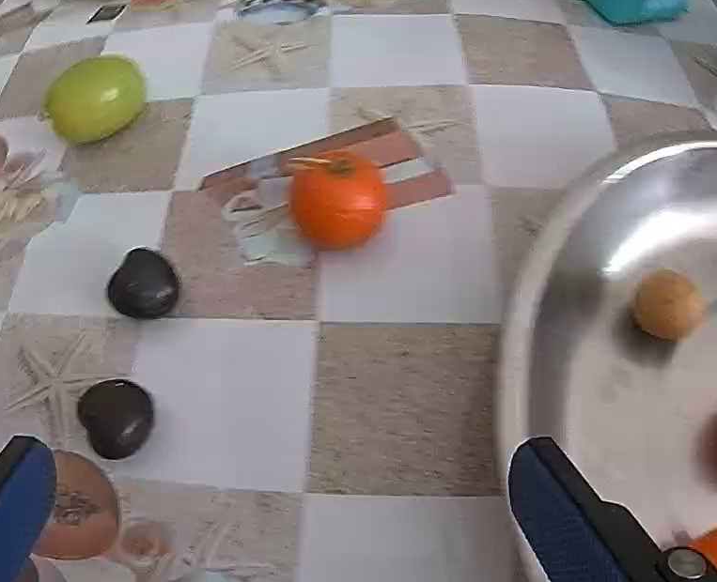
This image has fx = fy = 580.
[request] What is the distance between the camera and the surface at <229, 217>?
[reply] 9.0 inches.
[request] How much is the distance from the surface at <529, 234> to the surface at <179, 522>?
[reply] 6.5 inches.
[request] How far away from the viewer does the surface at <635, 486> sit?
[reply] 6.7 inches.
[request] I need the actual distance from the surface at <635, 486> to the surface at <229, 217>, not the on-screen one.
[reply] 7.3 inches.
